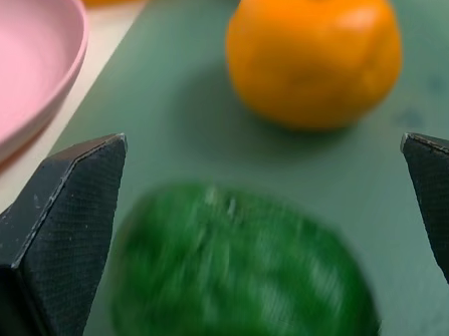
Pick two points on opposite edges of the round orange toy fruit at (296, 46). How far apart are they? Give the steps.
Physical size ≈ 6.9 cm
Edges: (226, 46), (400, 46)
Size in pixels = 400 − 226 = 174 px
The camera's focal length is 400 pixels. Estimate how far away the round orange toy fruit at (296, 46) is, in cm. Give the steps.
Depth = focal length × physical size / size in pixels = 400 × 6.9 / 174 = 15.9 cm
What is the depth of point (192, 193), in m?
0.100
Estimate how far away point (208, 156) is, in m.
0.174
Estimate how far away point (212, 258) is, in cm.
8.5
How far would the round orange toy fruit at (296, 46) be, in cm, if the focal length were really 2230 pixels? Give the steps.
Depth = focal length × physical size / size in pixels = 2230 × 6.9 / 174 = 88.4 cm
